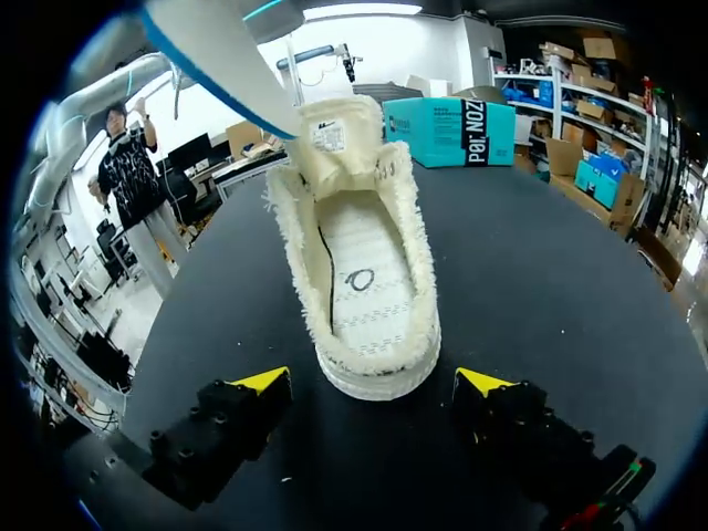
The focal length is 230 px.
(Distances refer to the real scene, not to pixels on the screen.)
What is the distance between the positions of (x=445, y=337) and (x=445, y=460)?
80 mm

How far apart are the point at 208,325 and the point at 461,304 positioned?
0.737 ft

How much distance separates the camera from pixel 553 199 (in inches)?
11.07

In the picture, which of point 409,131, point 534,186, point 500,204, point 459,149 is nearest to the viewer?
point 500,204

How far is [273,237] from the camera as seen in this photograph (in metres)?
0.280

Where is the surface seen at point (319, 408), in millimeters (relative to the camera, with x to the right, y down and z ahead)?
(-30, 76, 122)

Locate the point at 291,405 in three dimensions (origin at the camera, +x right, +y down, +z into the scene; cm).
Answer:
(-4.8, 7.6, 12.3)

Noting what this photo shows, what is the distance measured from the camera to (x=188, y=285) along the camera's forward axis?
9.36 inches

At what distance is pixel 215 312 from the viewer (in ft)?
0.635

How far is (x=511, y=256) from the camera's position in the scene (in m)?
0.193

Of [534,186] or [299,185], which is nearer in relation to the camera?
[299,185]

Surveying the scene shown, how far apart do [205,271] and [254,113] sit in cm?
25.7

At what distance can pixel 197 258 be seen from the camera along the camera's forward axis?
288 millimetres

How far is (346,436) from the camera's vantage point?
0.109 metres

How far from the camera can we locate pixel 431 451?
95 mm

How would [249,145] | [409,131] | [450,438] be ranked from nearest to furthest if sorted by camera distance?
1. [450,438]
2. [409,131]
3. [249,145]

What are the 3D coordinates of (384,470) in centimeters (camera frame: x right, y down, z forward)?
(0.8, 9.8, 9.2)

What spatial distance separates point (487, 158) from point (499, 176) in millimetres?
67

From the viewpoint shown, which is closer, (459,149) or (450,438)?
(450,438)

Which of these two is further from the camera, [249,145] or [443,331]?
[249,145]

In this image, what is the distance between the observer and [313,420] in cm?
11.7

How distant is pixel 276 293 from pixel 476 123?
1.492ft

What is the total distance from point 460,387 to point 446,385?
32mm
